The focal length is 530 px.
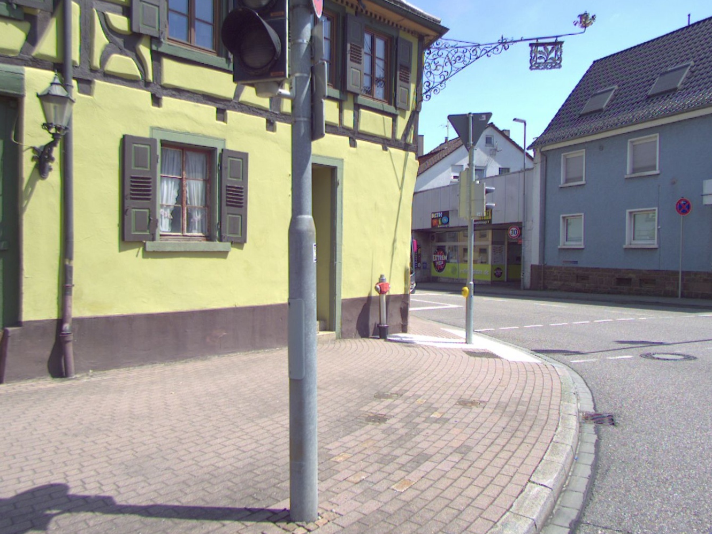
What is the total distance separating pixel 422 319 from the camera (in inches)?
574

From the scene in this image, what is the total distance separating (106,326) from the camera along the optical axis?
6737 mm

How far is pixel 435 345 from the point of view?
9754 mm

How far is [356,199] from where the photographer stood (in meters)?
10.2

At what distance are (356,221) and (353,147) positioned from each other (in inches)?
53.1

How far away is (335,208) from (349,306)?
1.80m

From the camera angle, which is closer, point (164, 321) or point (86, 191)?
point (86, 191)

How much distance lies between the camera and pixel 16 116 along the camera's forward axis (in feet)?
19.6

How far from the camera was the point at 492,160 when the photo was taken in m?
39.9

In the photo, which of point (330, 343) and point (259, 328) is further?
point (330, 343)

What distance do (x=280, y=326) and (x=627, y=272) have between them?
18.1 meters

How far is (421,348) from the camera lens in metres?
9.26

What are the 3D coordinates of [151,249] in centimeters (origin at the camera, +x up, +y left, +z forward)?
(23, 285, 718)

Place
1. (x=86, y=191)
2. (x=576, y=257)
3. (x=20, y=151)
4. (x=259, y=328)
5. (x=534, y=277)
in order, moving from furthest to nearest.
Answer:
(x=534, y=277), (x=576, y=257), (x=259, y=328), (x=86, y=191), (x=20, y=151)

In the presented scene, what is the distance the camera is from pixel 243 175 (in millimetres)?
8199

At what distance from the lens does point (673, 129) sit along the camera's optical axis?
20572mm

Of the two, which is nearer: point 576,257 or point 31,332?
point 31,332

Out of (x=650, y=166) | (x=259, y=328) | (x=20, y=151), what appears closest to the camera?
(x=20, y=151)

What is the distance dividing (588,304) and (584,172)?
830 cm

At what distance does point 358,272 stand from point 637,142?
661 inches

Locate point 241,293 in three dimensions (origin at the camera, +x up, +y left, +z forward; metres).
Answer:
(-0.41, 1.83, 8.32)

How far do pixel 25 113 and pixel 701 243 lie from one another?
2107 centimetres

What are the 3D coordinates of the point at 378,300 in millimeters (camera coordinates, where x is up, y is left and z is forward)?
(-635, -428, 10685)
